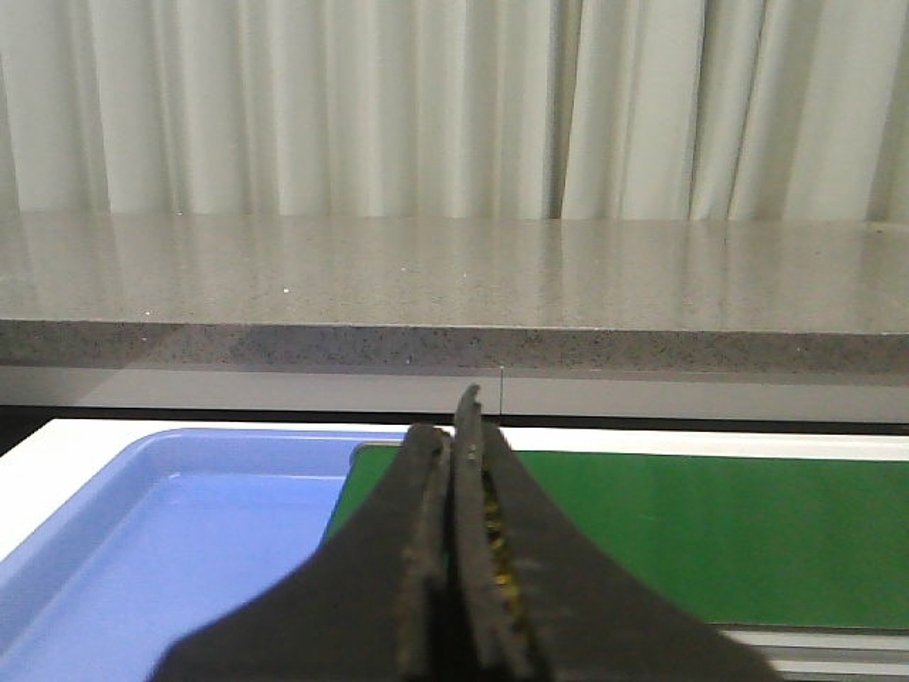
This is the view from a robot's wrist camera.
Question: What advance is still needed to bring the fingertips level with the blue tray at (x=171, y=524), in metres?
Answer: 0.288m forward.

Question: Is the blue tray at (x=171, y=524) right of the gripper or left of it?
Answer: The answer is left.

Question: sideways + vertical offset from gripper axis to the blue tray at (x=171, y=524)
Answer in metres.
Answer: It's 0.181m left and 0.219m down.

